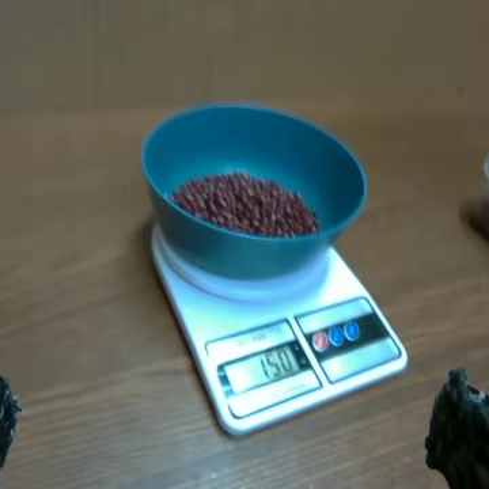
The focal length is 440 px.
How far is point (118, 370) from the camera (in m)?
0.30
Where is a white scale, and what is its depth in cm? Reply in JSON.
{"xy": [292, 340], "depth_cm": 32.0}
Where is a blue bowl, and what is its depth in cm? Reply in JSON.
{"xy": [218, 140], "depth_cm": 39.4}
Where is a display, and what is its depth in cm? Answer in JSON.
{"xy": [265, 367], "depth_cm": 30.4}
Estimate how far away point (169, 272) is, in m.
0.34
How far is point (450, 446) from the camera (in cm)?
9.0
